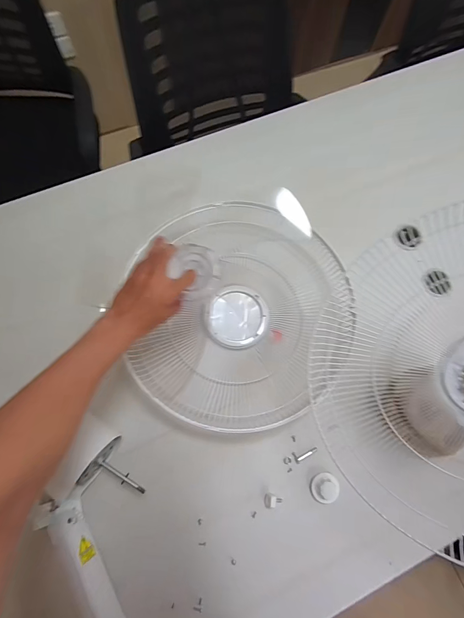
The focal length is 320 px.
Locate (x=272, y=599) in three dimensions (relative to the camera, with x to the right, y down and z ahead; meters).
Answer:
(0.070, 0.495, 0.526)

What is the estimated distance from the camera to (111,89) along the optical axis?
51.87 inches

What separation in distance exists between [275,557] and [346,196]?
0.75 meters

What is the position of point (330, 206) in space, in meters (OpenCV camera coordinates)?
(0.229, -0.237, 0.745)

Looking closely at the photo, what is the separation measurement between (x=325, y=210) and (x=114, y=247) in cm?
47.3

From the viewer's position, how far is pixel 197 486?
58.1 cm

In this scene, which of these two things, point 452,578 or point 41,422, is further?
point 452,578

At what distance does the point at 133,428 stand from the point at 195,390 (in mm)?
132

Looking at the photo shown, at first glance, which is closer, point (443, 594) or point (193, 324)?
point (193, 324)

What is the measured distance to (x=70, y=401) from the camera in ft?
1.05

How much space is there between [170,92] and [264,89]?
10.67 inches

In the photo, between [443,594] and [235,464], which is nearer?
[235,464]

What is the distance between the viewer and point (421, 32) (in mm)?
972

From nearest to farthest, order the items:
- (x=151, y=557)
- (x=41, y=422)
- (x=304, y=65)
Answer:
(x=41, y=422)
(x=151, y=557)
(x=304, y=65)

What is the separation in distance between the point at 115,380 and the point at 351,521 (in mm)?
501

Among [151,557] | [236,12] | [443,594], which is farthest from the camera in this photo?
[443,594]

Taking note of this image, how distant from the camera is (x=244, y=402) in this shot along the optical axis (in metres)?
0.61

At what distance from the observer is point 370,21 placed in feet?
5.35

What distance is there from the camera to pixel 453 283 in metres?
0.62

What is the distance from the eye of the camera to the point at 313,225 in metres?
0.76

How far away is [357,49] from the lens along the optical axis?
1734mm

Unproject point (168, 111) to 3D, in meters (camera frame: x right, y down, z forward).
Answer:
(-0.163, -0.510, 0.851)
